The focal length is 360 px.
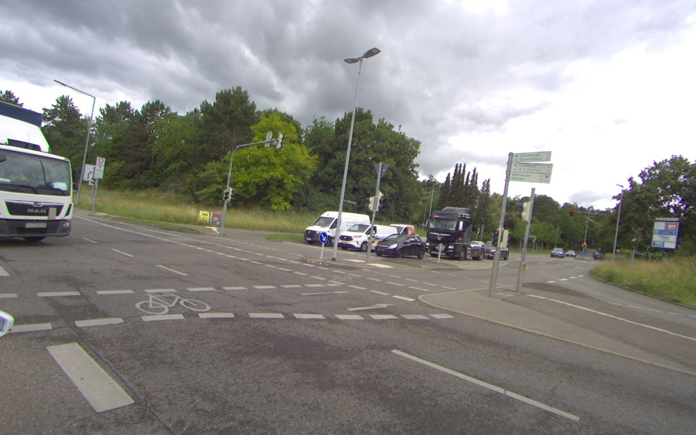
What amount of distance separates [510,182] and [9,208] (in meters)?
13.1

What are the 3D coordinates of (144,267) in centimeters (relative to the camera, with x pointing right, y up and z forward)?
(-488, -92, 850)

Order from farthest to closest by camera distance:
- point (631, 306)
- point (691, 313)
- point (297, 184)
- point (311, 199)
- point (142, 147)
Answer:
point (142, 147) > point (311, 199) > point (297, 184) > point (691, 313) > point (631, 306)

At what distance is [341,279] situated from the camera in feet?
33.9

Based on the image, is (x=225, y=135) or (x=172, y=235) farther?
(x=225, y=135)

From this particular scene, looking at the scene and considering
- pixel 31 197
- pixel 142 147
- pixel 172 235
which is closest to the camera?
pixel 31 197

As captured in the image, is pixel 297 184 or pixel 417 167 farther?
pixel 417 167

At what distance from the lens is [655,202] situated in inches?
1463

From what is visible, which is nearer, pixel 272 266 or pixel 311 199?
pixel 272 266

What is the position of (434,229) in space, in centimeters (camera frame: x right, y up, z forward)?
(630, -17, 2666)

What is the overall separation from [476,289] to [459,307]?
11.5 feet

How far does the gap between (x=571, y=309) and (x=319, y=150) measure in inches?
1869

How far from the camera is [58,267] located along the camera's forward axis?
23.9 feet

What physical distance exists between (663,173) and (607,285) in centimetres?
2367

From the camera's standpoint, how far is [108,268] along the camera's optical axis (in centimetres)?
785

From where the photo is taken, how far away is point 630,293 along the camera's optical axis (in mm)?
17057

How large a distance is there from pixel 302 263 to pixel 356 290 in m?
4.79

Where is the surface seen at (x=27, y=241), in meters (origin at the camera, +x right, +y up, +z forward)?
(-9.43, -0.40, 10.47)

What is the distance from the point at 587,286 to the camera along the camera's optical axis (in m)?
17.4

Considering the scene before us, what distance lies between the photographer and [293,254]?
16.2 m

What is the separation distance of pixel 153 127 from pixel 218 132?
10070 millimetres

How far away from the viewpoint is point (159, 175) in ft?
179

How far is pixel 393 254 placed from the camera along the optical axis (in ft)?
68.9
